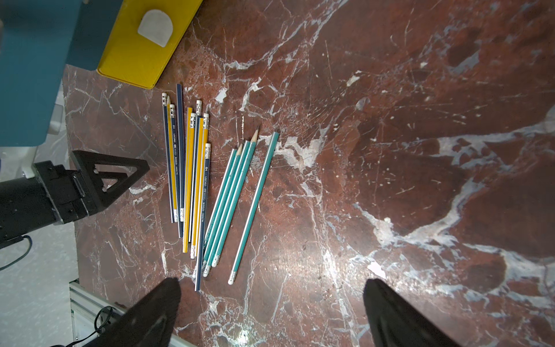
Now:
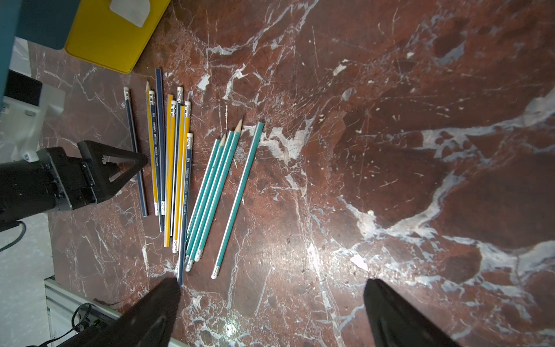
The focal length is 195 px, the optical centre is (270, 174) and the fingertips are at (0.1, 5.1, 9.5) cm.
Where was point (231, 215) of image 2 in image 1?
[247, 222]
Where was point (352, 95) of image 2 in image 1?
[366, 105]
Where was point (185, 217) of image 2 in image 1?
[203, 223]
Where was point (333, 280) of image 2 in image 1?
[350, 288]
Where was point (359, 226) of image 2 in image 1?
[376, 233]
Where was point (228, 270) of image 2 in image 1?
[245, 276]
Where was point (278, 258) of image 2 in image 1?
[294, 264]
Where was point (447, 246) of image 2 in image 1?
[468, 254]
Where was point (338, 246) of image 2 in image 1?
[355, 253]
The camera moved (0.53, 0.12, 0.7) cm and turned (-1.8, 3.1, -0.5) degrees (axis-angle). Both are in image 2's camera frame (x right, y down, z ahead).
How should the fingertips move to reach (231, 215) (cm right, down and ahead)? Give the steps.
Match in image 1: (247, 222)
Lens distortion: small
Without the rotation = (247, 222) rotated by (1.8, -3.1, 0.5) degrees = (236, 216)
Disparity in x = 236 − 231 = 5 px, too small to triangulate
Estimated depth ≈ 22.6 cm
Right of the camera ≈ -4.6 cm
Down from the camera ≈ 4.4 cm
Offset = (right, down, depth) − fingertips = (-4.6, 4.4, 22.6) − (0.1, 5.1, 9.5) = (-4.7, -0.7, 13.1) cm
If I closed now, would that point be between the fingertips? no
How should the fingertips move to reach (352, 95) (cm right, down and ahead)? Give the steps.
Match in image 1: (366, 105)
Lens distortion: small
Without the rotation = (366, 105) rotated by (1.8, -3.1, 0.5) degrees = (355, 101)
Disparity in y = 101 − 95 = 6 px, too small to triangulate
Estimated depth ≈ 16.8 cm
Right of the camera ≈ 7.1 cm
Down from the camera ≈ -6.3 cm
Offset = (right, down, depth) − fingertips = (7.1, -6.3, 16.8) − (0.1, 5.1, 9.5) = (7.0, -11.4, 7.3) cm
If I closed now, would that point be between the fingertips? no
